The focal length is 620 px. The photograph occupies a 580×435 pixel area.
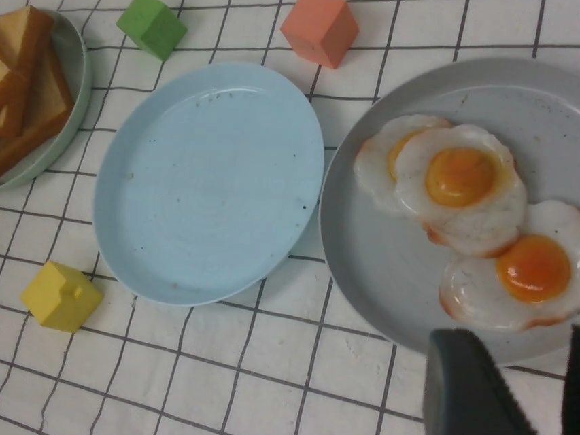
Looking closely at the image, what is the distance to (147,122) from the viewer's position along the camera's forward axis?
48.8 cm

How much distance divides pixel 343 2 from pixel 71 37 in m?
0.262

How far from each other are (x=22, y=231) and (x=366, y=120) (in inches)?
12.06

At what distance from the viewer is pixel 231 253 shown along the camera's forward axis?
16.75 inches

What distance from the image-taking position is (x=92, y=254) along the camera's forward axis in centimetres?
47.6

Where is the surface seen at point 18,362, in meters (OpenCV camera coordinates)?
(-0.208, 0.111, 0.469)

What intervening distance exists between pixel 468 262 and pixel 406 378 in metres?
0.076

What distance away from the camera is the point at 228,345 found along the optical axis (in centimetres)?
40.4

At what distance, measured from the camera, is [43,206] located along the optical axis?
1.686ft

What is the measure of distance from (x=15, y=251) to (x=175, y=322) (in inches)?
6.95

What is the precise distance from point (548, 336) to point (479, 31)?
0.202 meters

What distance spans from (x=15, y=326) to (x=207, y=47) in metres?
0.269

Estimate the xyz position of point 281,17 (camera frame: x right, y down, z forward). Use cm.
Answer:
(-0.6, -15.5, 48.1)

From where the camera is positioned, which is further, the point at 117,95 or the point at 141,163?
the point at 117,95

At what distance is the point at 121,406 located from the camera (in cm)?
42.0

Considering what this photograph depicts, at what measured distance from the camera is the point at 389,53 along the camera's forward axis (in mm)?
432

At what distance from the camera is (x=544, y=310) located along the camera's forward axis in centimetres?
33.3

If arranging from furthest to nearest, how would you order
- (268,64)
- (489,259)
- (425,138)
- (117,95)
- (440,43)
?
1. (117,95)
2. (268,64)
3. (440,43)
4. (425,138)
5. (489,259)

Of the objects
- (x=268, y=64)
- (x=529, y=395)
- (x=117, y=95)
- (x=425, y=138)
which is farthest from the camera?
(x=117, y=95)

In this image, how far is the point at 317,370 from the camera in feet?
1.231

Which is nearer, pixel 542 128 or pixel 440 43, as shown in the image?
pixel 542 128

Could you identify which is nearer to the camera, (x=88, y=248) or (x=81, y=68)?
(x=88, y=248)

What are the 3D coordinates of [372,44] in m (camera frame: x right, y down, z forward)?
(0.058, -0.122, 0.440)
